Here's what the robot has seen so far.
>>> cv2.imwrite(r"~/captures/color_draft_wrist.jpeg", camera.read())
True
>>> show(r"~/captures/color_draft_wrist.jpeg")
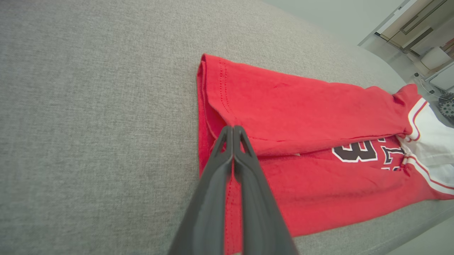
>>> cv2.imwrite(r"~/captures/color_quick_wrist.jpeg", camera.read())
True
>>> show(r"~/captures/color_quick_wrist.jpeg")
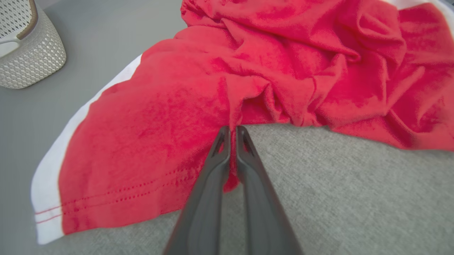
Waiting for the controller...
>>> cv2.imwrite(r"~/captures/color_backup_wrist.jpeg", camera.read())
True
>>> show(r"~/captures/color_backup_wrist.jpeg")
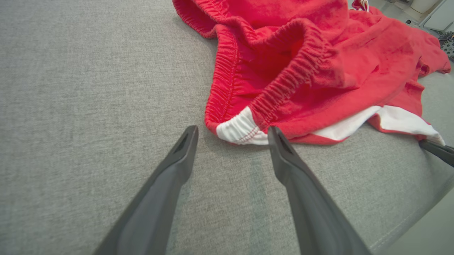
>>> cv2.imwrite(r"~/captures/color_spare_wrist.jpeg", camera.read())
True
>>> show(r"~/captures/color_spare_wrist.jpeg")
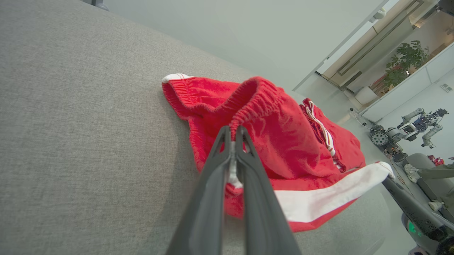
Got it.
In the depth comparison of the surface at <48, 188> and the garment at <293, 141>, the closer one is the surface at <48, 188>.
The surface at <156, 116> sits 189 millimetres from the camera.
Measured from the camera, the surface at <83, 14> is 242 millimetres away.
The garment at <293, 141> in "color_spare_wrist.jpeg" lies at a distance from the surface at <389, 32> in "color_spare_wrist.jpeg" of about 4025 millimetres.
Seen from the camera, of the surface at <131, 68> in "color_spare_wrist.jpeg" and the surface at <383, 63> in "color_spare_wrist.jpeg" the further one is the surface at <383, 63> in "color_spare_wrist.jpeg".
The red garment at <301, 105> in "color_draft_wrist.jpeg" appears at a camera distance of 181 millimetres.
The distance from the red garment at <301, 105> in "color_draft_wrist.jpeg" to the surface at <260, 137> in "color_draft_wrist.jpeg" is 76 millimetres.
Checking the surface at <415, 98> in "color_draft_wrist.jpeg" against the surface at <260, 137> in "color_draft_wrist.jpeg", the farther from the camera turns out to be the surface at <415, 98> in "color_draft_wrist.jpeg".
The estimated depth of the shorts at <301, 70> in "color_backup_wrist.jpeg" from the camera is 89 millimetres.
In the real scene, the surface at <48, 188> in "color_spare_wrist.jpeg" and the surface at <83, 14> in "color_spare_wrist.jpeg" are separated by 257 millimetres, point to point.
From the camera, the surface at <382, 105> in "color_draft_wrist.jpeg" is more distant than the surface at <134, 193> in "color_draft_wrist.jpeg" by 144 millimetres.
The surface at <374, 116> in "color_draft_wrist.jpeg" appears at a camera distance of 226 millimetres.
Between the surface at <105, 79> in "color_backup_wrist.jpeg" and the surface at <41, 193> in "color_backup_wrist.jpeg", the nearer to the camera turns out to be the surface at <41, 193> in "color_backup_wrist.jpeg".
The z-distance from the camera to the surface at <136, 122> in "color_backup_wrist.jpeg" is 110 millimetres.
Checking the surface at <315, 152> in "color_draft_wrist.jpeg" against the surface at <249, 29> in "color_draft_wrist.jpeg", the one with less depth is the surface at <315, 152> in "color_draft_wrist.jpeg".
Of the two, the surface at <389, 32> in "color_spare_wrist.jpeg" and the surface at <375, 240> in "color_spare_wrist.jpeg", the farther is the surface at <389, 32> in "color_spare_wrist.jpeg".
